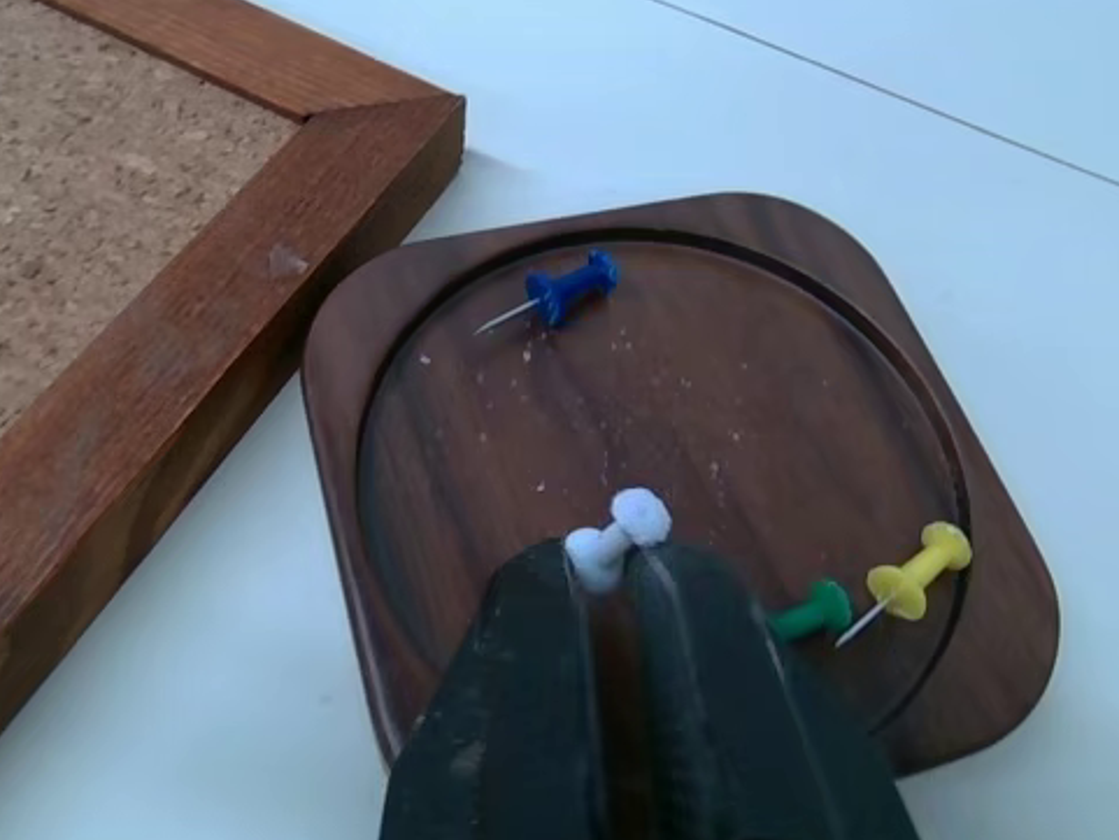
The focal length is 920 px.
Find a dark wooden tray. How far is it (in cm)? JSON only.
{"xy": [752, 378], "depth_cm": 13.3}
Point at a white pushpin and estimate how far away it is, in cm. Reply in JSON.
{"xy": [640, 517], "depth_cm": 10.3}
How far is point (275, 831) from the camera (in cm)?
10.6
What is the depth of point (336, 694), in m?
0.114
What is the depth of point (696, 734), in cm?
6.6
